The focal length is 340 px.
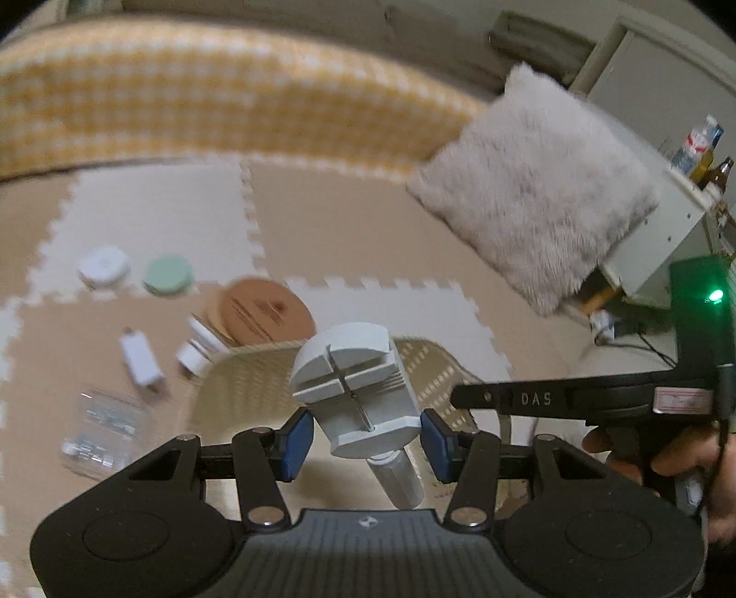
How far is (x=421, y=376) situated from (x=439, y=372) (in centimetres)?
1.8

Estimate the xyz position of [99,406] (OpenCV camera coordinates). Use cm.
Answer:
(-21.8, 5.8, 21.4)

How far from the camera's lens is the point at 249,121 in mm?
432

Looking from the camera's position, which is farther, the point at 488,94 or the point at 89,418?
the point at 488,94

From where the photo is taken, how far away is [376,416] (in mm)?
140

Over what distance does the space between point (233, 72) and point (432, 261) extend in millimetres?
413

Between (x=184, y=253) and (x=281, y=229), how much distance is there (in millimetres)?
134

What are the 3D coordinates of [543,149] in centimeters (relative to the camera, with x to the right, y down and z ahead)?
(29.2, -30.7, 45.0)

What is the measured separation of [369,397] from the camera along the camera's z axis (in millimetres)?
134

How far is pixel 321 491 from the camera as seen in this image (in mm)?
239

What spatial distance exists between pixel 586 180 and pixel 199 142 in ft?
2.04

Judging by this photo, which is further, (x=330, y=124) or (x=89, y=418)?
(x=330, y=124)

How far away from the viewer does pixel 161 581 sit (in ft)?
0.12

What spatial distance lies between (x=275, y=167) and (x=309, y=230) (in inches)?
7.07

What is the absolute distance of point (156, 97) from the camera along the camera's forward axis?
1.088 feet

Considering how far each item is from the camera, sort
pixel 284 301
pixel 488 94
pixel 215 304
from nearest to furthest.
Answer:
pixel 215 304 < pixel 284 301 < pixel 488 94

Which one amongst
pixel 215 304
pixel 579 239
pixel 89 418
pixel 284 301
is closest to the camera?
pixel 89 418

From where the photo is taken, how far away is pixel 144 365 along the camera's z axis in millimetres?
219

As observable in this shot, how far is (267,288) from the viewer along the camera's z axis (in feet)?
1.07

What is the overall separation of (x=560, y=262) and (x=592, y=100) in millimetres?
1409

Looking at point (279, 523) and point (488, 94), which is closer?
point (279, 523)

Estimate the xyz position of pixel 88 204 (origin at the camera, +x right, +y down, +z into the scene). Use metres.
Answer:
(-0.378, -0.179, 0.327)

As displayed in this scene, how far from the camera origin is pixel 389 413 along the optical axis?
0.14 meters
